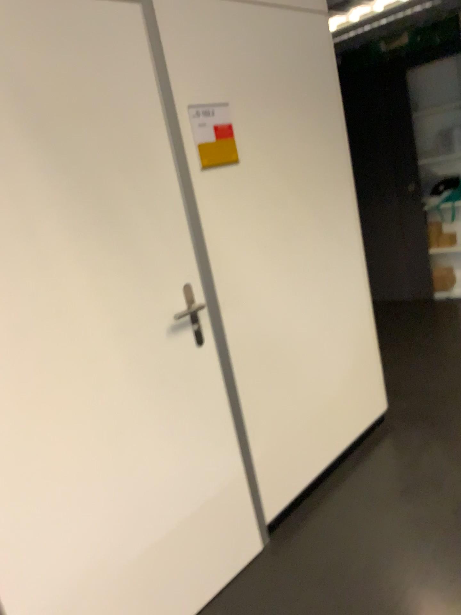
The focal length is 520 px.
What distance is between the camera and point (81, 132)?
4.95ft

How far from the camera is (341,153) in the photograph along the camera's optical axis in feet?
8.32

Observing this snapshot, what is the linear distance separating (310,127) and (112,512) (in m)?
1.77

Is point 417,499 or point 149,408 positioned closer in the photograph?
point 149,408

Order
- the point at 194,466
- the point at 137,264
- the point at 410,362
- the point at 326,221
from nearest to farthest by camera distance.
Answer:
1. the point at 137,264
2. the point at 194,466
3. the point at 326,221
4. the point at 410,362

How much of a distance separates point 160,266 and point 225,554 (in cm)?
111

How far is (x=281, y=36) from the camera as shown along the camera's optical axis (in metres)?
2.18

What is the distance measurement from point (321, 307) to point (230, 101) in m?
1.00

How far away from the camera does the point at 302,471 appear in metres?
2.32

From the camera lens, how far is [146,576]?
5.53 feet

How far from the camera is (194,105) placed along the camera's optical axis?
1825mm

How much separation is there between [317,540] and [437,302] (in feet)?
10.4

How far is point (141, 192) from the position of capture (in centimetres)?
167

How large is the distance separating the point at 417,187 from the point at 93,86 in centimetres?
369

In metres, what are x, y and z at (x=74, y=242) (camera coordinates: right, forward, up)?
(-0.45, 1.50, 0.18)

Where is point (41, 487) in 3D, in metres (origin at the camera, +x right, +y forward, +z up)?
(-0.52, 1.43, -0.50)

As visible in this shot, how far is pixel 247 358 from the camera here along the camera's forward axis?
2.04 metres

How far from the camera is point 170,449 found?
1.76 m

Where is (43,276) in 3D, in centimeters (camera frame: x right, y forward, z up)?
(-52, 143, 8)

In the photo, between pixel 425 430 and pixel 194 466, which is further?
pixel 425 430

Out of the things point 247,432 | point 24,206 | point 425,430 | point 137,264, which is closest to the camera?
point 24,206

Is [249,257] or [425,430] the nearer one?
[249,257]

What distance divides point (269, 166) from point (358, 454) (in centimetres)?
148
